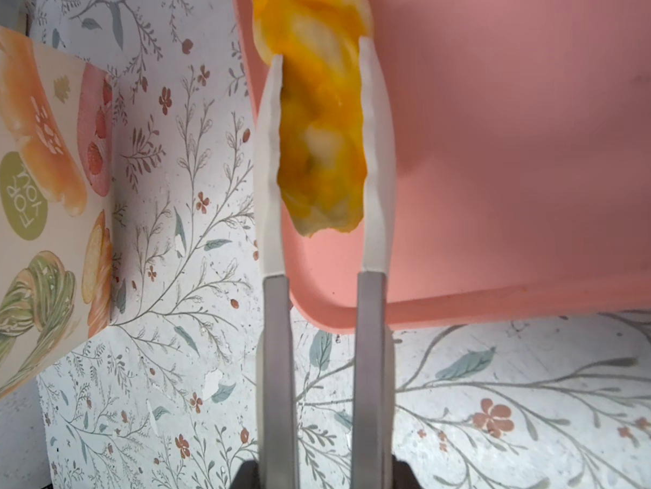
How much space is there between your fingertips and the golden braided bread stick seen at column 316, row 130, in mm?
Roughly 103 mm.
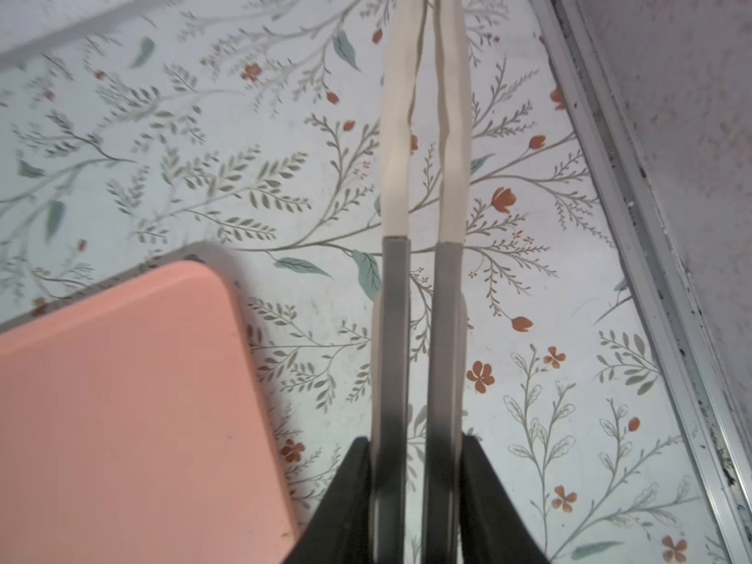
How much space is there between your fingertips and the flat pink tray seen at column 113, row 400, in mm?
Roughly 236 mm.
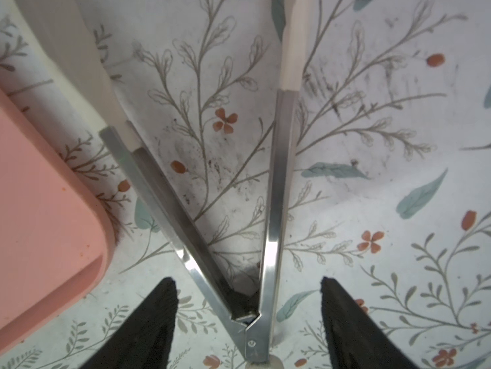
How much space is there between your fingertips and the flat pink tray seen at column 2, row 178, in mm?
Roughly 135 mm.
